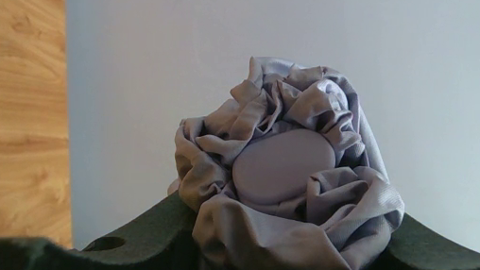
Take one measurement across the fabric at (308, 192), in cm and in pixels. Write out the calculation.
True size ≈ 4.6 cm
Edge pixels: (189, 206), (389, 183)
Size in the image = √((389 − 189)² + (206 − 183)²) = 201 px
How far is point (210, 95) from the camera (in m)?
0.829
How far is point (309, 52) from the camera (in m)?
0.857
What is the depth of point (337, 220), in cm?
8.5
